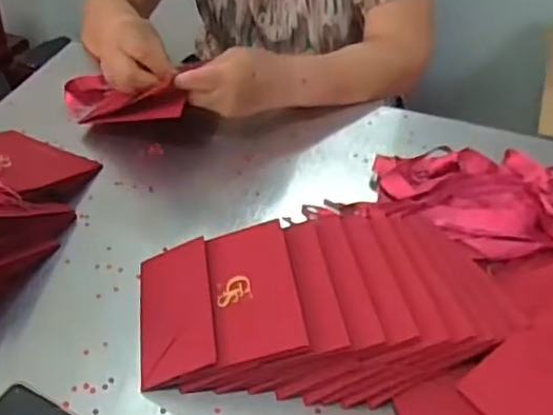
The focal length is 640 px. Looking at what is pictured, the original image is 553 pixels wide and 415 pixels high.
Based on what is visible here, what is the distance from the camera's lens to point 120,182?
69.2cm

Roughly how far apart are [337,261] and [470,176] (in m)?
0.198

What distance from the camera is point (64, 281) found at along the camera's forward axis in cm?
58.4

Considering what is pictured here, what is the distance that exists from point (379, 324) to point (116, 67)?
1.334 ft

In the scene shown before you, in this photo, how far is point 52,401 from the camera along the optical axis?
47.9 centimetres

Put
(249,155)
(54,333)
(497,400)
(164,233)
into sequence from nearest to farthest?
(497,400) < (54,333) < (164,233) < (249,155)

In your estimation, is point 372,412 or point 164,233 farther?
point 164,233

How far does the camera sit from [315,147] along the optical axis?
0.761 meters

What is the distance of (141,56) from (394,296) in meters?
0.382

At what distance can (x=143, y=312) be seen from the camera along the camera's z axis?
1.846ft

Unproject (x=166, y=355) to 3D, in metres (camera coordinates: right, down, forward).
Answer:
(-0.091, 0.122, 0.516)

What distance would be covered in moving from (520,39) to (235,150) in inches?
30.47

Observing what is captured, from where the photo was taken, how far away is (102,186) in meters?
0.686

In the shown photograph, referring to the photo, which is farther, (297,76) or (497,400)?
(297,76)

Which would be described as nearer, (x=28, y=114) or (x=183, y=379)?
(x=183, y=379)

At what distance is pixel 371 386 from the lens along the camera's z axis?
51.0cm

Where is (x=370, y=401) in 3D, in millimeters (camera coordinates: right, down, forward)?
(71, 151, 512)

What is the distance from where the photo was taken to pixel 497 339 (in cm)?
51.4

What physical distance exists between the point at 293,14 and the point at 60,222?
538 millimetres

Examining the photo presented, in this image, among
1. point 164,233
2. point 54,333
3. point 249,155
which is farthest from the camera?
point 249,155

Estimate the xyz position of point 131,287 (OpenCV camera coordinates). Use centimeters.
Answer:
(-13.7, 7.5, 58.7)

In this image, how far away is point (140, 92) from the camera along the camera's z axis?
70.9 cm

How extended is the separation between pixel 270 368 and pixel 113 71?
0.394 metres
